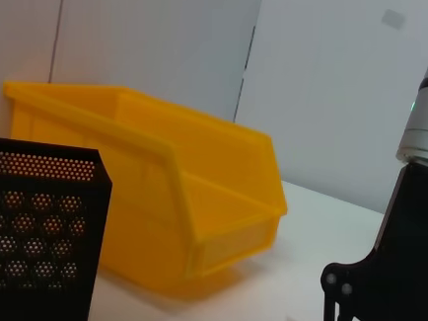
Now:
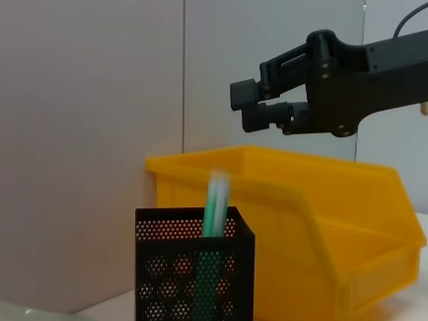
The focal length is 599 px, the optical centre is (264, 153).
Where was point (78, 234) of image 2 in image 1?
out of view
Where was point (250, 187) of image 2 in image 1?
[118, 131]
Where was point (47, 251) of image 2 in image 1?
out of view
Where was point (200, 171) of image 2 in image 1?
[65, 106]
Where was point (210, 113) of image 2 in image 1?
[87, 45]
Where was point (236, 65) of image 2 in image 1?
[123, 0]
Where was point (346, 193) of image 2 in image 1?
[218, 152]
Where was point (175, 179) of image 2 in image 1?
[35, 110]
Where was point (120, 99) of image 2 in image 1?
out of view
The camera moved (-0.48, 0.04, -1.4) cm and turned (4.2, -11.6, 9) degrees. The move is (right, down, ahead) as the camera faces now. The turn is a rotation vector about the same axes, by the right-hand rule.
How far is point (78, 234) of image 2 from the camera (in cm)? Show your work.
In image 1: out of view, so can't triangulate
Estimated depth ≈ 50.2 cm
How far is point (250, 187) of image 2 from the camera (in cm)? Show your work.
In image 1: (118, 131)
Lens distortion: small
Corrected for the turn = (118, 131) rotated by (-4.2, 11.6, -9) degrees = (243, 188)
Disparity in x = 243 - 250 = -7 px, too small to triangulate
Estimated depth ≈ 47.3 cm
